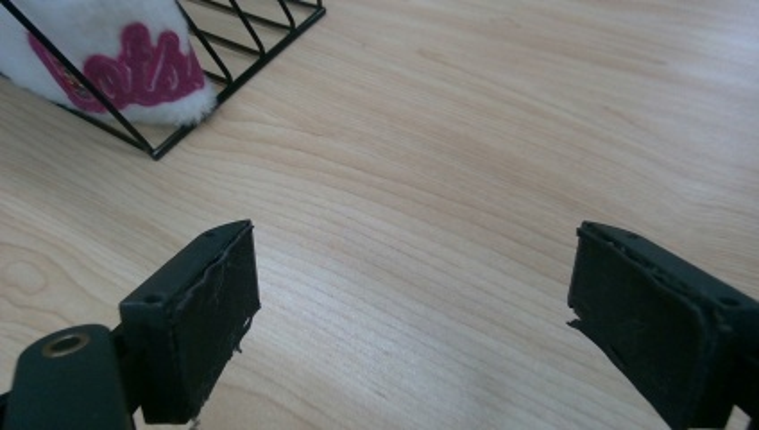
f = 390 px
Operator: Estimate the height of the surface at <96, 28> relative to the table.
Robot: It's 0.059 meters up.
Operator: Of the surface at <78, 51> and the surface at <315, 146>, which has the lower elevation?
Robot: It's the surface at <315, 146>.
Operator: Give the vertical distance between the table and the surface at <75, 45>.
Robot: It's 0.052 meters up.
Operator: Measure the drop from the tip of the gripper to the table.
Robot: The drop is 0.057 meters.
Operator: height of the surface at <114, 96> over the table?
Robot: It's 0.026 meters up.
